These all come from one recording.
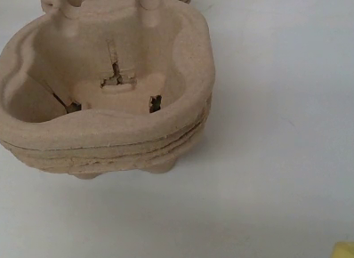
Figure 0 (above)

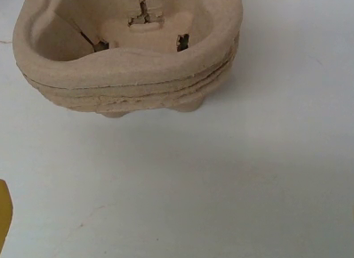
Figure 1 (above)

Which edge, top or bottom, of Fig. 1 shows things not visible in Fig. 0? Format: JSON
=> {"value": "bottom"}
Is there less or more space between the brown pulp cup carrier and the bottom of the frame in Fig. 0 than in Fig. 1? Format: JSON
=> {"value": "less"}
